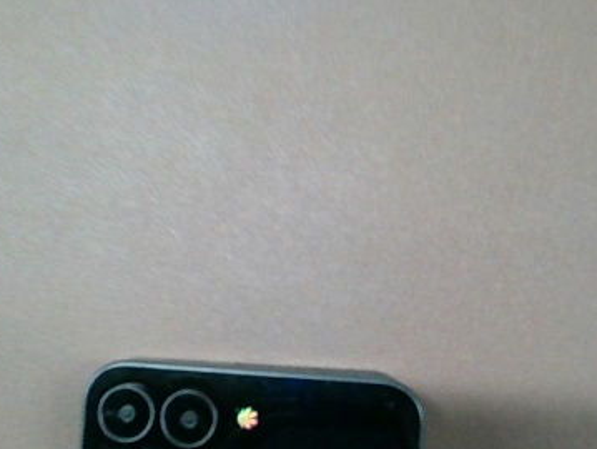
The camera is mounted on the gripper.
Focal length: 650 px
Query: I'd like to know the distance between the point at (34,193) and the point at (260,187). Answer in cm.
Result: around 5 cm
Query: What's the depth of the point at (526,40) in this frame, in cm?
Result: around 15 cm
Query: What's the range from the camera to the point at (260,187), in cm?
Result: around 15 cm
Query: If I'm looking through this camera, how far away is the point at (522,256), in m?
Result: around 0.15 m
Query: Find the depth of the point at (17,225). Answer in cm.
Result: around 15 cm
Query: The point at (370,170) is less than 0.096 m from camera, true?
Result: no
